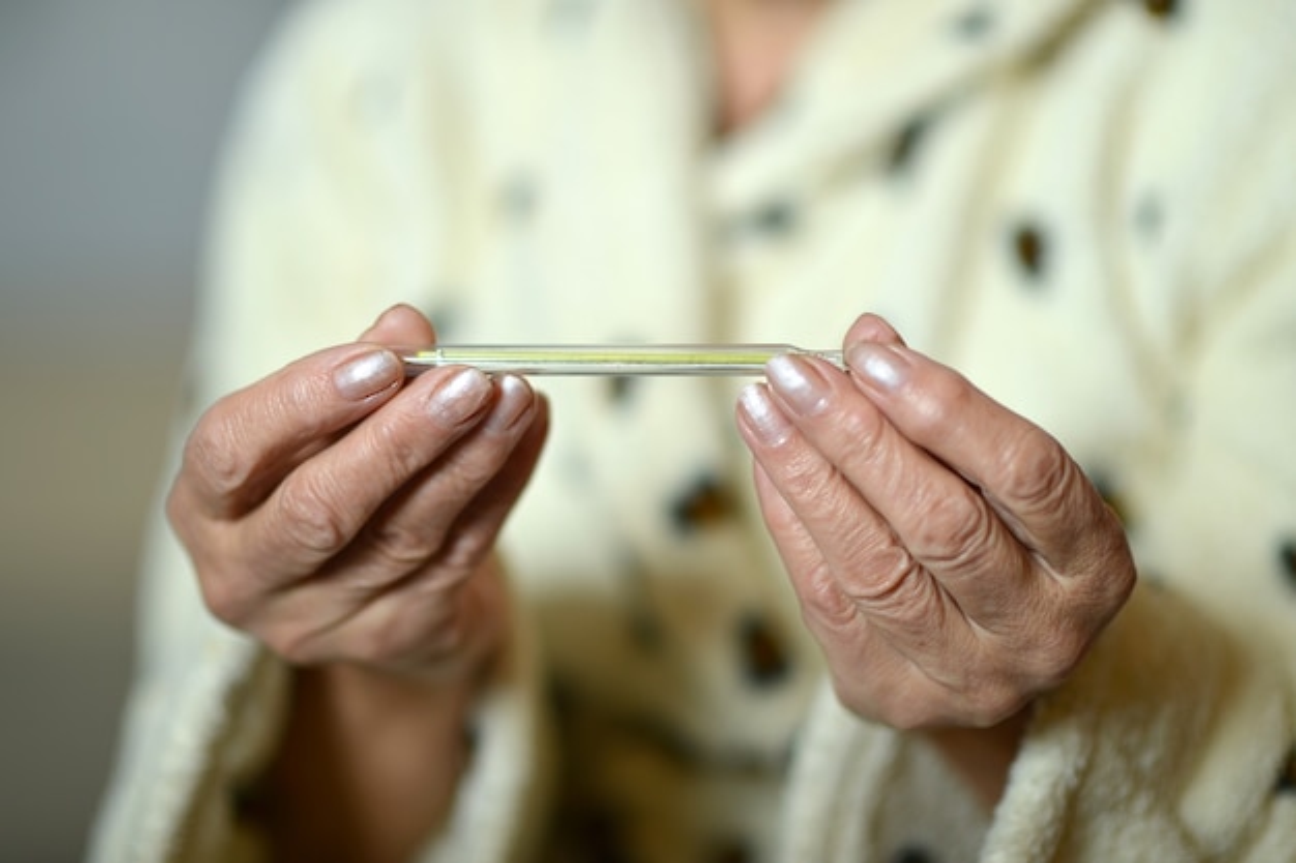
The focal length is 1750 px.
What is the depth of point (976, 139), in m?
0.57
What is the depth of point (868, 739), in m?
0.47
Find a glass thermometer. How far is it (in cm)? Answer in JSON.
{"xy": [609, 361], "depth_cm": 40.4}
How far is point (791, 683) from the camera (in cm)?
58.1
